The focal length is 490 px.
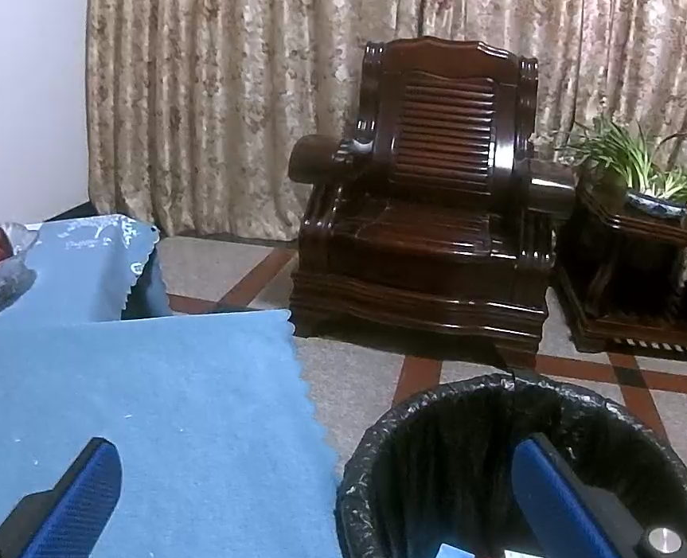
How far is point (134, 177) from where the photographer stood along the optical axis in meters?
2.408

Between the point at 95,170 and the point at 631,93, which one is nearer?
the point at 631,93

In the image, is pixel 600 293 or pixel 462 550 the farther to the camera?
pixel 600 293

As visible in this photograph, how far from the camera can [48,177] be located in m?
2.123

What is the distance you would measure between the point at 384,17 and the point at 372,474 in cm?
194.1

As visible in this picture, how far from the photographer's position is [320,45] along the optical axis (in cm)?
200.4

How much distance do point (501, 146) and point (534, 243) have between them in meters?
0.580

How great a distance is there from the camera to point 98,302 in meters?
0.732

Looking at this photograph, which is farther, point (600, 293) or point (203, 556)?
point (600, 293)

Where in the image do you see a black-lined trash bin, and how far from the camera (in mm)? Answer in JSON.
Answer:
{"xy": [380, 474], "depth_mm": 410}

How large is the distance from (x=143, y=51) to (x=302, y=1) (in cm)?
85.6

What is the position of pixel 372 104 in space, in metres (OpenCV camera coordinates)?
(0.118, -0.689, 1.841)

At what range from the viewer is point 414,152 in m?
1.849

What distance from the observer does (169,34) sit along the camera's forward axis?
2.077 meters

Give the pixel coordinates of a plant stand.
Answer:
(659, 251)

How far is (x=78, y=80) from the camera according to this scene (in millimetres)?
2195

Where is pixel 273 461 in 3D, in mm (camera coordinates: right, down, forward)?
(-65, 173, 437)

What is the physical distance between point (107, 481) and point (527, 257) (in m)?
1.369

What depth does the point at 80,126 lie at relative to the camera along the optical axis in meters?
2.299
